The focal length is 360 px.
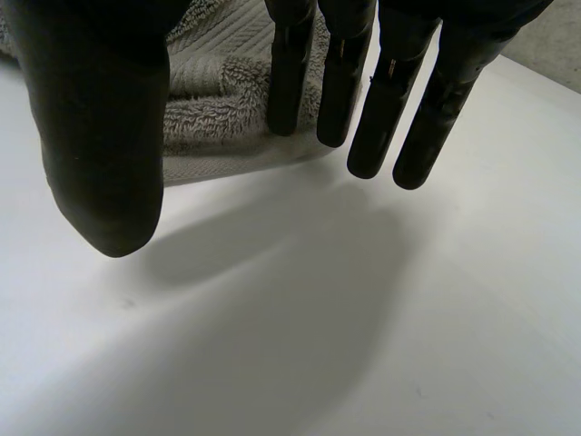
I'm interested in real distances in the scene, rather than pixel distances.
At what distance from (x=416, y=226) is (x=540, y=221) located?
0.401 ft

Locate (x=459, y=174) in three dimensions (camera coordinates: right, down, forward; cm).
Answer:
(14.9, -3.5, 30.8)

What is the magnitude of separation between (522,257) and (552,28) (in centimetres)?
45.6

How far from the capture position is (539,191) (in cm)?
32.0

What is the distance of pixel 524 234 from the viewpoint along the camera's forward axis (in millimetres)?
280

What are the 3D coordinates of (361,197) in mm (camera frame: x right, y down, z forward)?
(54, -13, 259)

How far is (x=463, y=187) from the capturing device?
29.9 cm

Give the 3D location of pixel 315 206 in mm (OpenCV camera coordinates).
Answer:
(19, -6, 240)

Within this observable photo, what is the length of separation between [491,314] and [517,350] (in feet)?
0.079

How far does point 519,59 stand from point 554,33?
2.00 inches

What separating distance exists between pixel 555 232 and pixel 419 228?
12.6 cm

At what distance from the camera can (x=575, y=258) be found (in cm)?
27.6

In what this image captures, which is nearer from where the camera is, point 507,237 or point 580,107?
point 507,237

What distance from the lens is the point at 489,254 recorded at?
0.261 metres

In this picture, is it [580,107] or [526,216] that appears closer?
[526,216]

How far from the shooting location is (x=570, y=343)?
0.229m

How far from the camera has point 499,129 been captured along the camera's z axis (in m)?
0.375

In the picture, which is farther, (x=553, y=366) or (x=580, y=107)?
(x=580, y=107)

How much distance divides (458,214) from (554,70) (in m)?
0.437

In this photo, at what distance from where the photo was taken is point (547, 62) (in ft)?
1.774

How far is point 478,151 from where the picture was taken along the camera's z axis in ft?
1.108
